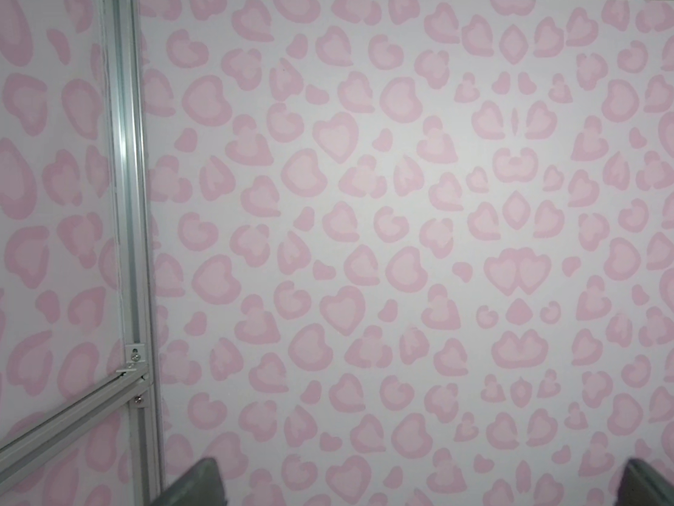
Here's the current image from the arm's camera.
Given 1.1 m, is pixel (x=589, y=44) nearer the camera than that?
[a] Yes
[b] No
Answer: a
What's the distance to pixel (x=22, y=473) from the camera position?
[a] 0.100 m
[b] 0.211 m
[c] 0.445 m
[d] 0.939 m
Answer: c
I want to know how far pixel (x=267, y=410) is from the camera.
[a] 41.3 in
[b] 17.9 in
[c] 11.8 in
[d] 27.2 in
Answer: d
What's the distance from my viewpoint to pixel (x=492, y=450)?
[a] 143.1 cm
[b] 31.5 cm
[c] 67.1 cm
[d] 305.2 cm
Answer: c
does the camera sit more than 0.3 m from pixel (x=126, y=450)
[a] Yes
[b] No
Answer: a
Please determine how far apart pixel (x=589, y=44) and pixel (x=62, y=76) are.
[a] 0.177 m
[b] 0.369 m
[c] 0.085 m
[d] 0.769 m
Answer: d
